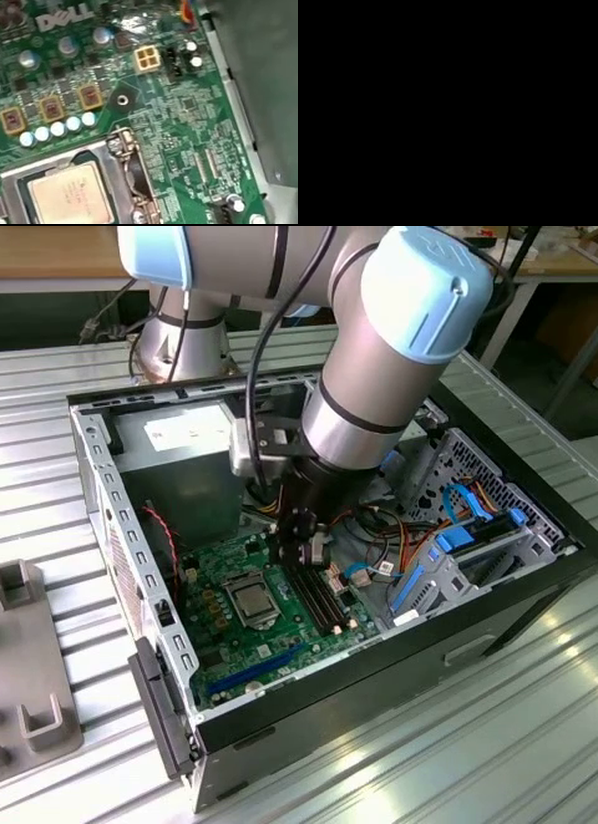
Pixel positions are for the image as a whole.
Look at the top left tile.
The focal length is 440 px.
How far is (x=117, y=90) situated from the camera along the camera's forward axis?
0.210 metres

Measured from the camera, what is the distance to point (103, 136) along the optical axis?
0.206 metres

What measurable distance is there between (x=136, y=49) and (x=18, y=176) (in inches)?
3.21

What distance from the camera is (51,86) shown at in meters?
0.205

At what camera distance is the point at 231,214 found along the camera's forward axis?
20.4 cm

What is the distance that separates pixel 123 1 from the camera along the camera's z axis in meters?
0.215

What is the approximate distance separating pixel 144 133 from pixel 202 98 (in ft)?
0.109

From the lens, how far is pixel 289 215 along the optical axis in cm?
22.7

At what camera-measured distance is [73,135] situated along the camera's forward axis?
20.4 centimetres

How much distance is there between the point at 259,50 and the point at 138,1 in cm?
6.4

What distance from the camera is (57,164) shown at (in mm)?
197

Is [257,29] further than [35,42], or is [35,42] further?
[35,42]

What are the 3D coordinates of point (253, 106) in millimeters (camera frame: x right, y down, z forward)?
(50, -2, 216)

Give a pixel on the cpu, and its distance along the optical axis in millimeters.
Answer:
(68, 202), 195 millimeters

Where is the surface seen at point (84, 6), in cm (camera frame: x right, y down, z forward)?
(-3.1, -5.1, 21.2)
